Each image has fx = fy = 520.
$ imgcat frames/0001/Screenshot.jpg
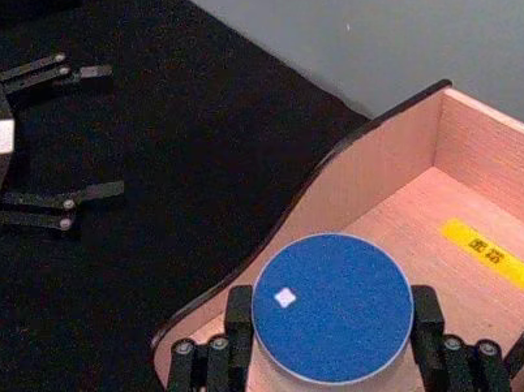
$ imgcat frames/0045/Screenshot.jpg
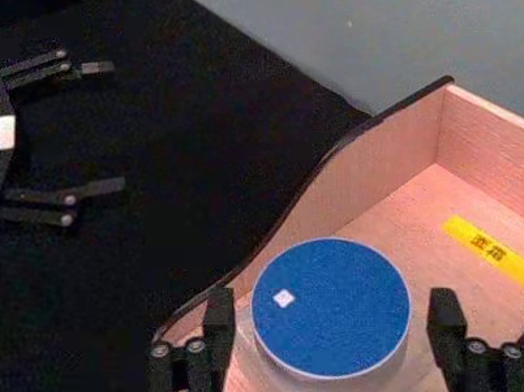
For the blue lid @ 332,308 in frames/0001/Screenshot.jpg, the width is 4.7 cm.
